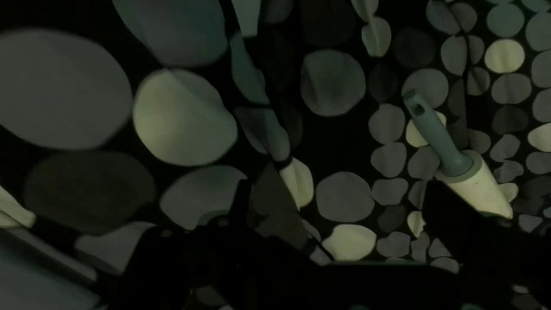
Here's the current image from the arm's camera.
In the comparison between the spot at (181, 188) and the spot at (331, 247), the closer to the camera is the spot at (181, 188).
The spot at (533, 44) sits 14.6 inches from the camera.
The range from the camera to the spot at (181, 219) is 14.0 inches.
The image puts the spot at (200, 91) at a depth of 11.9 inches.
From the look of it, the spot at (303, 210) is 17.2 inches from the camera.
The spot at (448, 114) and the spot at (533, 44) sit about 4.6 inches from each other.
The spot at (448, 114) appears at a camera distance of 15.9 inches.
